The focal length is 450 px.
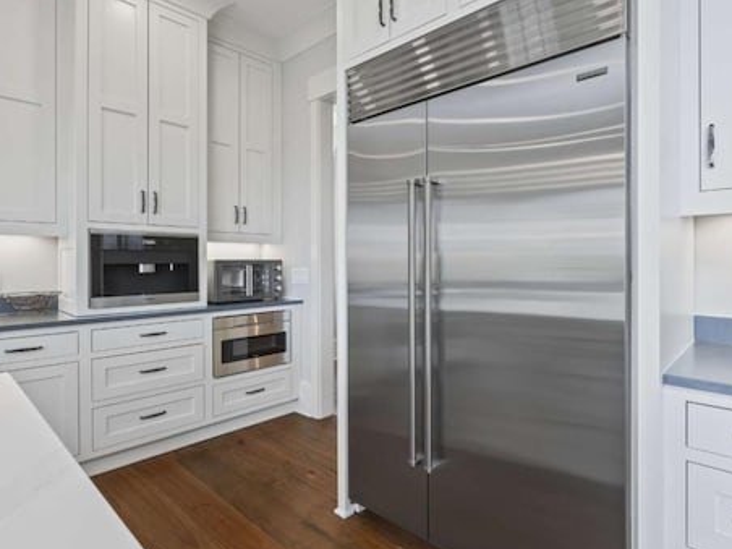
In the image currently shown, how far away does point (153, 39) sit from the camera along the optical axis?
2944 mm

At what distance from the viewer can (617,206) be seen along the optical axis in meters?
1.19

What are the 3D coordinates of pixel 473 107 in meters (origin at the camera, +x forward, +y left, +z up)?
(1.56, -0.39, 0.59)

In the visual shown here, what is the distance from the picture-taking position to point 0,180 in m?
2.67

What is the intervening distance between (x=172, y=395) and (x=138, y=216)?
1.13m

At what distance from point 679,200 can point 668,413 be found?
667 mm

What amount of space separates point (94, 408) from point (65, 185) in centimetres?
130

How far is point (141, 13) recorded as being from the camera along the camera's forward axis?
289 centimetres

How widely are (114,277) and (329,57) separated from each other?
206 cm

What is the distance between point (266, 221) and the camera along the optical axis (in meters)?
3.75

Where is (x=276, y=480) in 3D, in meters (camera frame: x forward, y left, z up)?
(2.62, 0.48, -1.12)

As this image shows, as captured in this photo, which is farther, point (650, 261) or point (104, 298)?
point (104, 298)

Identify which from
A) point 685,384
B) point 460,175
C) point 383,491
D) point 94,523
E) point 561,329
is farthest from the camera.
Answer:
point 383,491

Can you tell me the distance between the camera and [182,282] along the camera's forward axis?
3.14m

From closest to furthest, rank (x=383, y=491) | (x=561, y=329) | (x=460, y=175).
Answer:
1. (x=561, y=329)
2. (x=460, y=175)
3. (x=383, y=491)

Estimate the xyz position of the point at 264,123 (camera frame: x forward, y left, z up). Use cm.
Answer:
(371, 80, 122)

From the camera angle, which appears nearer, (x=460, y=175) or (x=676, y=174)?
(x=676, y=174)

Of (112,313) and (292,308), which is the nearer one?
(112,313)

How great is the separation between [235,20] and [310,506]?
3310 millimetres

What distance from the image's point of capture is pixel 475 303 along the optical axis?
1591 millimetres

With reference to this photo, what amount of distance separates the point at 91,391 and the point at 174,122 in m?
1.68

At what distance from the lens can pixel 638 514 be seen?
3.97 feet

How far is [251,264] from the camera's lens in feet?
11.4
